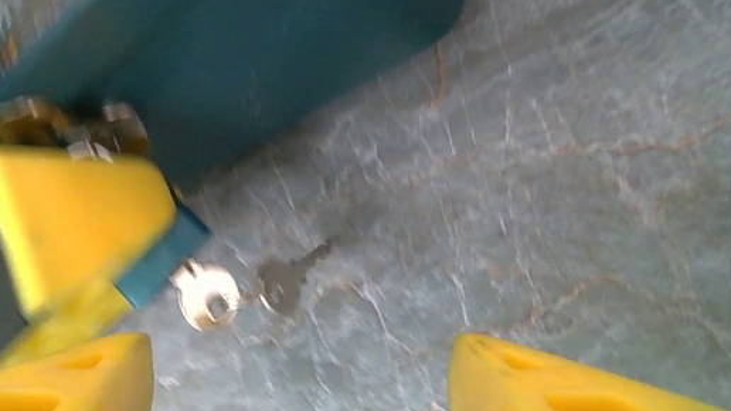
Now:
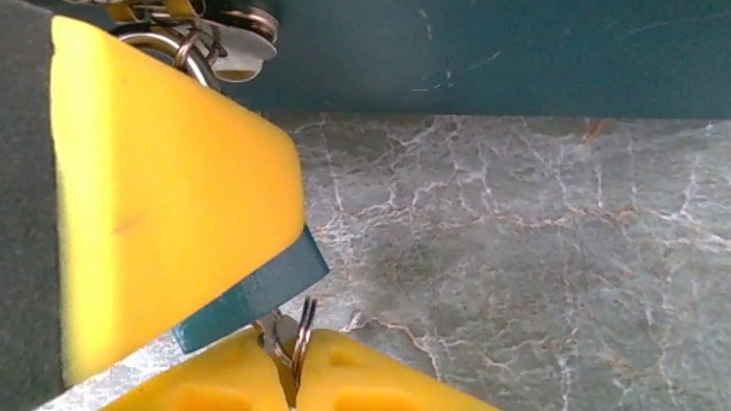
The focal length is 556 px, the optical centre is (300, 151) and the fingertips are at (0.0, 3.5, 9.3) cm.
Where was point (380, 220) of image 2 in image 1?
[319, 210]
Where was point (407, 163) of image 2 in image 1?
[327, 162]
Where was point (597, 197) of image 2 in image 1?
[450, 147]
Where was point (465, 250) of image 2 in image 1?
[376, 214]
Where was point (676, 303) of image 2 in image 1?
[518, 212]
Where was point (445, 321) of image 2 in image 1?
[376, 272]
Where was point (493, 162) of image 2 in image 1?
[379, 142]
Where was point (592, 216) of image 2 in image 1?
[450, 162]
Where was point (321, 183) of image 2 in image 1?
[278, 194]
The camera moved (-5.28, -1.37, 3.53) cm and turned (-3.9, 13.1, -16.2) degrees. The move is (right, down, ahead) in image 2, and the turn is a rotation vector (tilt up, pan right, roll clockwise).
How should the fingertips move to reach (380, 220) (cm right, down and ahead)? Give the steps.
In image 1: (319, 210)
Lens distortion: small
Corrected for the turn = (319, 210) rotated by (3.9, -13.1, 16.2) degrees = (180, 158)
Disparity in x = 180 − 380 = -200 px
Pixels from centre = 180 − 300 = -120 px
Depth = (focal length × move right − pixels from centre × move ahead) ÷ disparity = (556 × (-5.28) − (-120) × 3.53) ÷ (-200) = (-2935.68 − (-423.6)) ÷ (-200) = -2512.08 ÷ (-200) = 12.6 cm
Right of the camera = (x − centre x) × depth ÷ focal length = (380 − 300) × 12.6 ÷ 556 = 1.8 cm
Down from the camera = (y − centre y) × depth ÷ focal length = (220 − 151) × 12.6 ÷ 556 = 1.6 cm
Offset = (right, down, depth) − fingertips = (1.8, 1.6, 12.6) − (0.0, 3.5, 9.3) = (1.8, -1.9, 3.3) cm
Would closing now pinch that exact spot? no
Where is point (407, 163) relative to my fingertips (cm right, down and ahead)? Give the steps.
In image 1: (327, 162)
Lens distortion: small
Corrected for the turn = (327, 162) rotated by (3.9, -13.1, 16.2) degrees = (202, 113)
Disparity in x = 202 − 407 = -205 px
Pixels from centre = 202 − 300 = -98 px
Depth = (focal length × move right − pixels from centre × move ahead) ÷ disparity = (556 × (-5.28) − (-98) × 3.53) ÷ (-205) = (-2935.68 − (-345.94)) ÷ (-205) = -2589.74 ÷ (-205) = 12.6 cm
Right of the camera = (x − centre x) × depth ÷ focal length = (407 − 300) × 12.6 ÷ 556 = 2.4 cm
Down from the camera = (y − centre y) × depth ÷ focal length = (163 − 151) × 12.6 ÷ 556 = 0.3 cm
Offset = (right, down, depth) − fingertips = (2.4, 0.3, 12.6) − (0.0, 3.5, 9.3) = (2.4, -3.2, 3.3) cm
Would closing now pinch that exact spot? no
